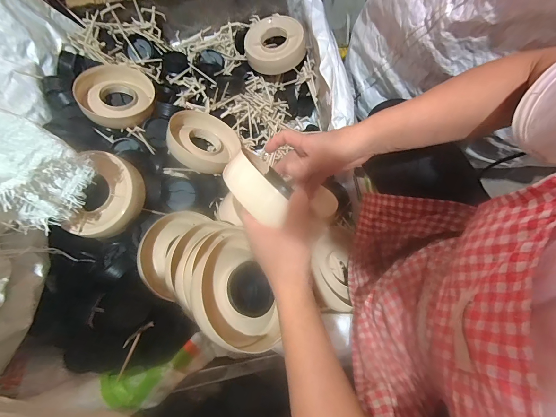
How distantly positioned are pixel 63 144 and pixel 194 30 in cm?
64.3

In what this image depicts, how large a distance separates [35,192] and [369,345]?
51.8 cm

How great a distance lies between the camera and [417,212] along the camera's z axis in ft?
1.552

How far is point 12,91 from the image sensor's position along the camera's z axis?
0.586 meters

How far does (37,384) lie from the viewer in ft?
1.524

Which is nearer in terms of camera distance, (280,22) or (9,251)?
(9,251)

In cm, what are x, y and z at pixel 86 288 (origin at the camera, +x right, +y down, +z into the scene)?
(-37.3, 15.5, 55.6)

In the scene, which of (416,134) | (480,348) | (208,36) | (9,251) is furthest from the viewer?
(208,36)

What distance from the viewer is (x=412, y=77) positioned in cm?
53.8

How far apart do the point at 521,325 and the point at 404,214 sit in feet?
1.020

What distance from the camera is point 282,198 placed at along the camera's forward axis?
1.020 feet

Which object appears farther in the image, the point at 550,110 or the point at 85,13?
the point at 85,13

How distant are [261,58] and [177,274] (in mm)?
553

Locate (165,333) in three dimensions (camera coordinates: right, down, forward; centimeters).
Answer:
(-21.7, 24.1, 55.2)

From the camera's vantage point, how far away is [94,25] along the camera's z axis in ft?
2.414

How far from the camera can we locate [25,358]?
47.5cm

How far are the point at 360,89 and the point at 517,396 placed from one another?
643mm

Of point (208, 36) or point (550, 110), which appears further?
point (208, 36)

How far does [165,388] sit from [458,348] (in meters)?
0.395

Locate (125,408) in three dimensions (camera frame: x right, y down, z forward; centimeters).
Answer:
(-22.0, 29.0, 41.4)

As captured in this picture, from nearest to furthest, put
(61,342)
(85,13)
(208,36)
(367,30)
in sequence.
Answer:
(61,342)
(367,30)
(85,13)
(208,36)

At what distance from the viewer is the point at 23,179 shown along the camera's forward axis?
1.309 ft

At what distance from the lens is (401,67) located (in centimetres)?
54.1
